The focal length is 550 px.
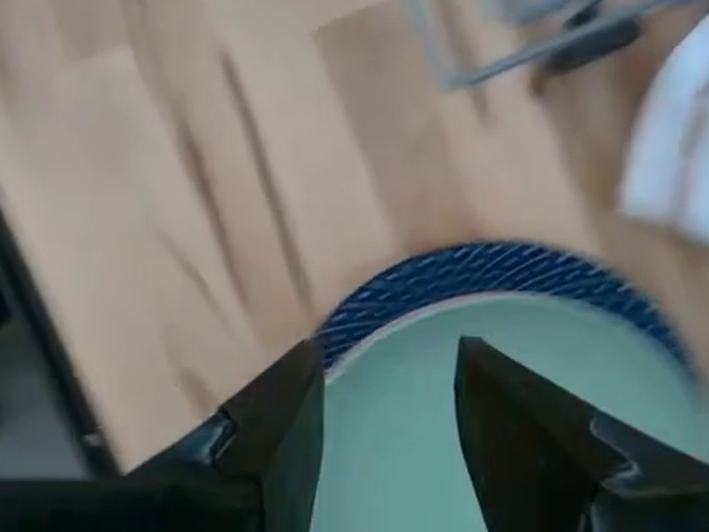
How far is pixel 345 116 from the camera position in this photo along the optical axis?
280 mm

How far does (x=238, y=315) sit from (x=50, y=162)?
0.125 m

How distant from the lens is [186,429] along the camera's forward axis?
0.966 ft

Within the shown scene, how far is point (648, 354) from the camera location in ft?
0.781

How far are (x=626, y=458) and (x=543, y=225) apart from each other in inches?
9.28

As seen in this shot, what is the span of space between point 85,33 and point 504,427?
28.6cm

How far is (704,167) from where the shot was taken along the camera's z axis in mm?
253

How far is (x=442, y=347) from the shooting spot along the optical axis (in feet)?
0.801

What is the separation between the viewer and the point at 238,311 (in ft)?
0.945

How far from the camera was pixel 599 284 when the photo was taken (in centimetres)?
26.9

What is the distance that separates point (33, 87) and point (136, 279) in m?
0.110

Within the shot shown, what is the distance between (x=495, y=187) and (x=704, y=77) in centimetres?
10.0

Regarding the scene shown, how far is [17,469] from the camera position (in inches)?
39.31

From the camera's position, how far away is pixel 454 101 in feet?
0.916

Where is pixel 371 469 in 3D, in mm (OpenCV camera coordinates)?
(8, 92, 248)

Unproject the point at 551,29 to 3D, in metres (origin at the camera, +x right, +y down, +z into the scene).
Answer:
(0.098, -0.117, 0.276)

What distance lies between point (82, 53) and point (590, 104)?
0.844 ft

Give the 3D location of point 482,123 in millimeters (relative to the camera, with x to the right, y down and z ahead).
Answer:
(64, -72, 280)
